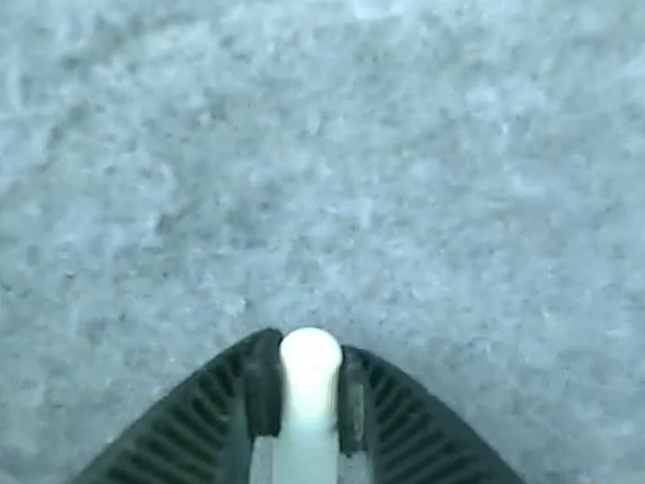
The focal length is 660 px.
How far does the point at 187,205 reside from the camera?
128 millimetres

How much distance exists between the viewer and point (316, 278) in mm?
135

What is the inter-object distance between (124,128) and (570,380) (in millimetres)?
108

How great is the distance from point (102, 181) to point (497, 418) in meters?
0.101

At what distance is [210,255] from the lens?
0.133 meters

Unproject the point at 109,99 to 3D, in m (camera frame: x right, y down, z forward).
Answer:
(-0.037, -0.025, 0.118)

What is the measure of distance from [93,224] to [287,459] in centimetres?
5.9

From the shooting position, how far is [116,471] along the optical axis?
9.1 centimetres

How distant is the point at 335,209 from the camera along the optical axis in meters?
0.128

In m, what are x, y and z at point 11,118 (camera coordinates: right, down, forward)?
(-0.055, -0.022, 0.120)

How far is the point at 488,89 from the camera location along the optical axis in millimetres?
116

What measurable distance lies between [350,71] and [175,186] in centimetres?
3.9

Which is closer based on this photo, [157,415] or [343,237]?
[157,415]

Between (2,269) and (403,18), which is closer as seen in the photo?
(403,18)

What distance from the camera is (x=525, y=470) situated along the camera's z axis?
0.160m

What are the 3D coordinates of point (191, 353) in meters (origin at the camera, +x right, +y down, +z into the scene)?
(-0.028, 0.024, 0.145)

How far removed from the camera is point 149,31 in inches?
4.43

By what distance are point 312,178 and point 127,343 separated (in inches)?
2.18

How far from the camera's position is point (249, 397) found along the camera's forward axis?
0.369 feet

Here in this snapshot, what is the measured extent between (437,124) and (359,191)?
19 mm
